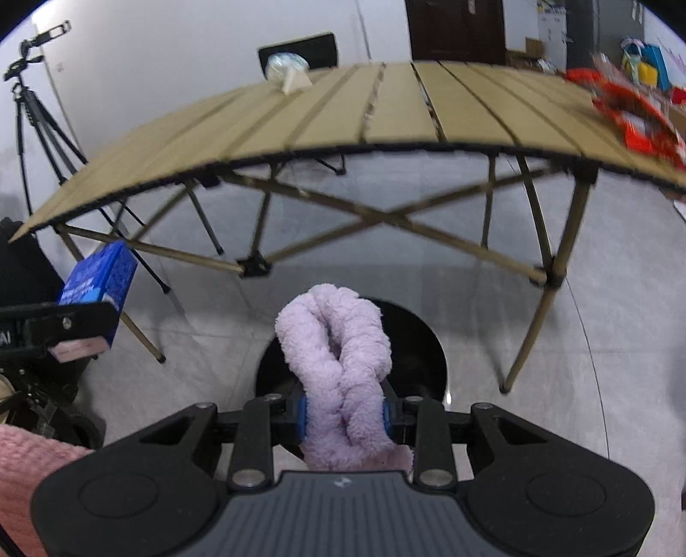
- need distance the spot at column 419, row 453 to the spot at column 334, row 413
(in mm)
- Approximately 48 millimeters
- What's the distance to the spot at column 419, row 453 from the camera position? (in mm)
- Approximately 66 millimeters
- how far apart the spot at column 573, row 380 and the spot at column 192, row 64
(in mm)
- Approximately 2461 millimeters
